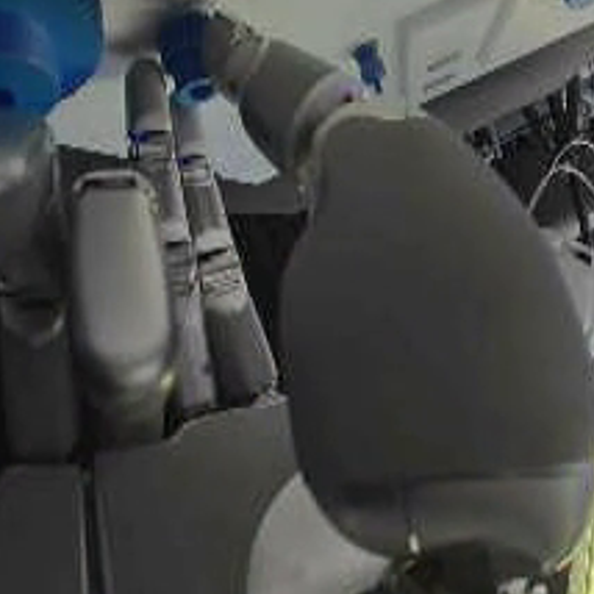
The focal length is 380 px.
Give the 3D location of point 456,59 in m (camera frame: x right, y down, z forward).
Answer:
(0.111, -0.124, 0.218)

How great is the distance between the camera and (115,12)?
0.298 feet

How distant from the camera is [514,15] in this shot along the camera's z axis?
0.17 meters

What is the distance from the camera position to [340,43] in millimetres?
159

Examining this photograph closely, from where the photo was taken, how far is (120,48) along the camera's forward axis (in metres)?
0.11

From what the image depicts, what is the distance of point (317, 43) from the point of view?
15.3 centimetres

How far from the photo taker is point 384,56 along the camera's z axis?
190mm

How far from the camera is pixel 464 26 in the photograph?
6.72 inches

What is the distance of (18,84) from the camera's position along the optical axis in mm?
69

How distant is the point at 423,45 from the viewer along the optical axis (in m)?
0.18

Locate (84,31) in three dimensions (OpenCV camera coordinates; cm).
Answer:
(-5.5, -5.2, 7.6)
